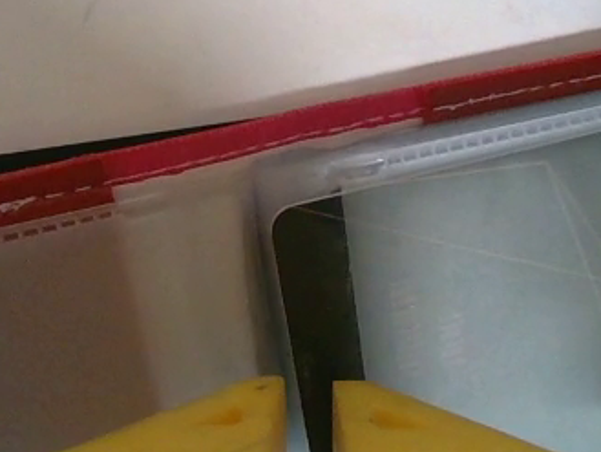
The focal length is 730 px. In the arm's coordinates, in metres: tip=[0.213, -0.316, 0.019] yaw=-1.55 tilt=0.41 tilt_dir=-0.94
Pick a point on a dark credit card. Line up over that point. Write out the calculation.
Dark credit card: at (305, 275)
Spot straight below the gripper: (294, 391)
Offset right in the picture: about 0.001 m
Offset up in the picture: about 0.017 m
Picture right, in the arm's axes = (cos(yaw), sin(yaw)) = (cos(-1.55), sin(-1.55)) = (0.021, -1.000)
Picture up, in the arm's axes = (-sin(yaw), cos(yaw)) = (1.000, 0.021)
Move = offset right * picture right + offset up * picture up = 0.001 * (0.021, -1.000) + 0.017 * (1.000, 0.021) = (0.017, -0.001) m
New position = tip + move = (0.213, -0.316) + (0.017, -0.001) = (0.230, -0.317) m
Distance to move = sqrt(0.017^2 + (-0.001)^2) = 0.017 m
Lined up before moving (within 0.02 m)? 0.017 < 0.02, so yes
